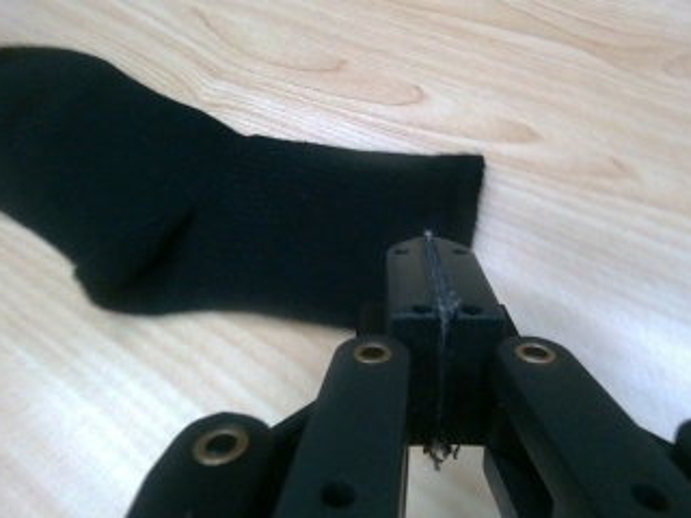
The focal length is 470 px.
> How far away from the viewer does the point at (281, 186) sit? Report lengths in metres.
0.19
> Camera distance of the sock at (247, 227)? Report lengths in metres.
0.18
> How far is the point at (599, 78) from where the picture was taken? Report lengths in metres.
0.19
